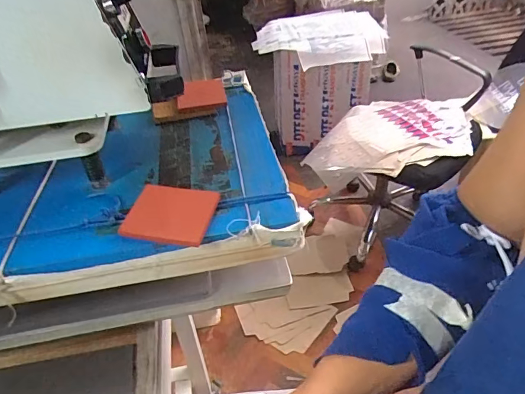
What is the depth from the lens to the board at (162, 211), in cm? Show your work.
Opposite edges: (118, 231), (220, 195)
Real span across the line of sight ≈ 11.8 cm
Span in the image = √((220 - 118)² + (231 - 195)²) = 108 px
Focal length ≈ 420 px
Distance = focal length · real span / span in the image = 420 · 11.8 / 108 = 45.9 cm
